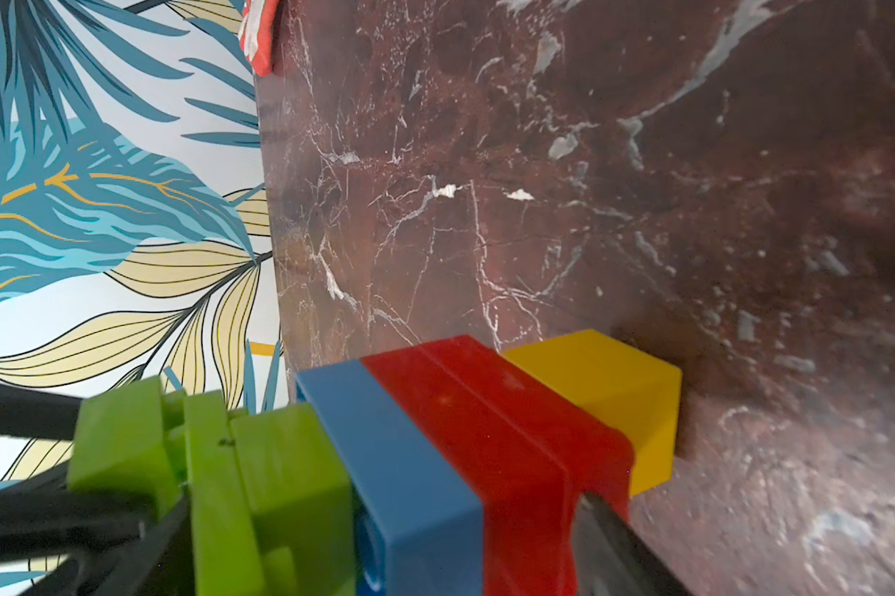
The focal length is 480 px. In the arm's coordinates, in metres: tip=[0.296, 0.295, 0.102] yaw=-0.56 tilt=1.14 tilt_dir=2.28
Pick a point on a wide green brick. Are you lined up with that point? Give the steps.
Wide green brick: at (225, 532)
Going straight down, the gripper lands at: (389, 517)
Offset right in the image ≈ -0.002 m
Offset up in the image ≈ 0.006 m (as if seen from straight overhead; perspective puts the point's pixel below the landing spot)
Image right, in the arm's axes = (cos(yaw), sin(yaw)) = (cos(-0.56), sin(-0.56)) = (0.847, -0.531)
Image up, in the arm's axes = (-sin(yaw), cos(yaw)) = (0.531, 0.847)
Move = offset right × image right + offset up × image up = -0.002 × (0.847, -0.531) + 0.006 × (0.531, 0.847) = (0.001, 0.006) m
Target = tip + move = (0.296, 0.295) + (0.001, 0.006) = (0.297, 0.301) m
Length of the move = √(0.001² + 0.006²) = 0.006 m
Lined up (within 0.02 m)? 0.006 < 0.02, so yes
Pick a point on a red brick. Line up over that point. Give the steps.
Red brick: at (522, 488)
Going straight down, the gripper lands at: (389, 517)
Offset right in the image ≈ 0.012 m
Offset up in the image ≈ 0.007 m
Image right, in the arm's axes = (cos(yaw), sin(yaw)) = (cos(-0.56), sin(-0.56)) = (0.847, -0.531)
Image up, in the arm's axes = (-sin(yaw), cos(yaw)) = (0.531, 0.847)
Move = offset right × image right + offset up × image up = 0.012 × (0.847, -0.531) + 0.007 × (0.531, 0.847) = (0.014, 0.000) m
Target = tip + move = (0.296, 0.295) + (0.014, 0.000) = (0.310, 0.295) m
Length of the move = √(0.014² + 0.000²) = 0.014 m
Lined up already (within 0.02 m)? 0.014 < 0.02, so yes
